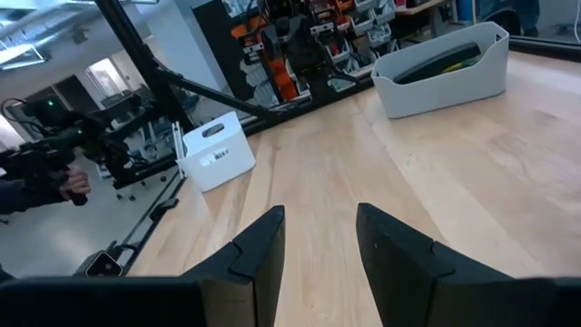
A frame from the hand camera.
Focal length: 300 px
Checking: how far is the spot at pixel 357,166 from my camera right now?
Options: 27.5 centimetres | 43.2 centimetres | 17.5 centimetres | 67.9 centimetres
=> 43.2 centimetres
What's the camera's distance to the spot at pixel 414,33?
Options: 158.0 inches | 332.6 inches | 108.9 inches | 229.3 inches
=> 158.0 inches
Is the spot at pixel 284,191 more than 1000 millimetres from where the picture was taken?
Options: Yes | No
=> No
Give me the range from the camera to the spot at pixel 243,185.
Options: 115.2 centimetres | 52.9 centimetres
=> 52.9 centimetres
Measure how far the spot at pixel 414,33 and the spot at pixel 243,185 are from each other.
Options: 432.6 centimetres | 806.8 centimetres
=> 432.6 centimetres
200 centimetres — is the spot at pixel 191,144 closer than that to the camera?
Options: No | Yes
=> Yes
